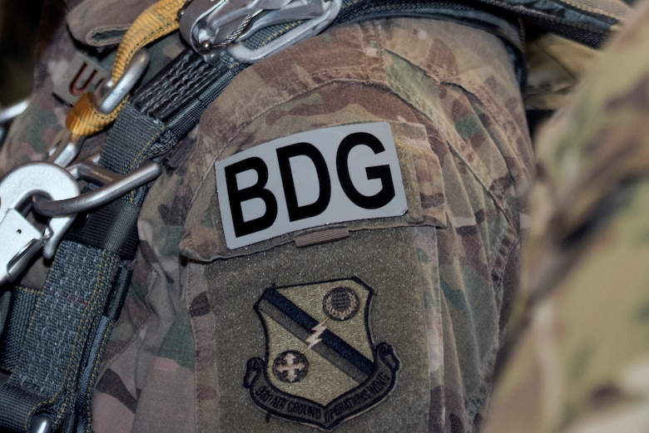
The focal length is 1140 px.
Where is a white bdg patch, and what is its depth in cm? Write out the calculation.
Position in the image: (309, 182)
Endpoints: (220, 204), (398, 162)
Size in the image = √((398 − 220)² + (204 − 162)²) = 183 px
Physical size ≈ 9.1 cm
Distance = focal length × physical size ÷ size in the image = 1140 × 9.1 ÷ 183 = 56.7 cm
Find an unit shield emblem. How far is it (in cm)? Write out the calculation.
Position in the image: (319, 355)
Endpoints: (316, 283), (324, 428)
Size in the image = √((324 − 316)² + (428 − 283)²) = 145 px
Physical size ≈ 7.0 cm
Distance = focal length × physical size ÷ size in the image = 1140 × 7.0 ÷ 145 = 55.0 cm
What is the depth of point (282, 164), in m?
0.57
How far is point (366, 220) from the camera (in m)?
0.56
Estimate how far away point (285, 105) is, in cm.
59.3
